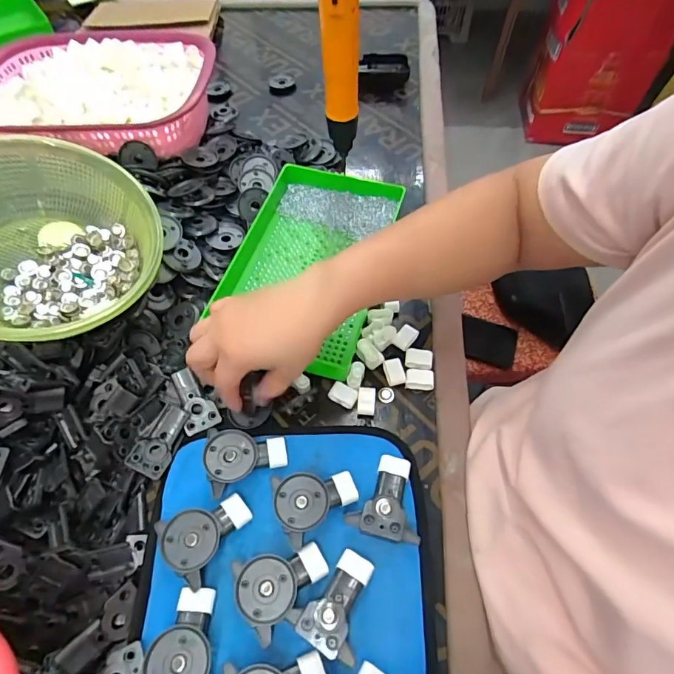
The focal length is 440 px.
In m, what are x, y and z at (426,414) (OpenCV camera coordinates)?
(0.082, 0.072, 0.409)

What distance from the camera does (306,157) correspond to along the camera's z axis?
57.9 centimetres

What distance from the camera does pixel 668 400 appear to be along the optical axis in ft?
0.715

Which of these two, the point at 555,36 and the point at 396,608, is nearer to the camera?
the point at 396,608

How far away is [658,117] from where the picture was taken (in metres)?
0.261

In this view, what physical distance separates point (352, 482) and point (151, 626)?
0.575ft

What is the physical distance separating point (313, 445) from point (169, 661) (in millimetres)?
178

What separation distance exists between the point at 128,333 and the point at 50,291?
7.4 cm

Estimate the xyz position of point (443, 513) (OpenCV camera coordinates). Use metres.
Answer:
(0.085, 0.142, 0.356)

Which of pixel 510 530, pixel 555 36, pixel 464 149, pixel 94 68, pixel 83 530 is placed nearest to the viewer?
pixel 510 530

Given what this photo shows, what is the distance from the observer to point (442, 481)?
0.367 metres

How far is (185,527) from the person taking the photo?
33.4 centimetres

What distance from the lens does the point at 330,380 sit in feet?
1.376

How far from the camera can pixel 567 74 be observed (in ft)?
4.652

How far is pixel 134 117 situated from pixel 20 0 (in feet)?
1.505

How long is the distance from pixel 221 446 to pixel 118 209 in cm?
27.1

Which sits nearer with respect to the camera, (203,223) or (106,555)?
(106,555)

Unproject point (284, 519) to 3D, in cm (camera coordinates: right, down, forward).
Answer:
(-3.9, 13.9, 33.5)

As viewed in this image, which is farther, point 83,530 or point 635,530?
point 83,530

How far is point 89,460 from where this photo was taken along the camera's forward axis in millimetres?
358

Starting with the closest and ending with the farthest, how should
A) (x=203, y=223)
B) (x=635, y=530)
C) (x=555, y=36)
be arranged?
(x=635, y=530), (x=203, y=223), (x=555, y=36)

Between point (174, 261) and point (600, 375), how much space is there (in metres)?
0.391

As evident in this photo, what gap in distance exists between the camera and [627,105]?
1.493 meters
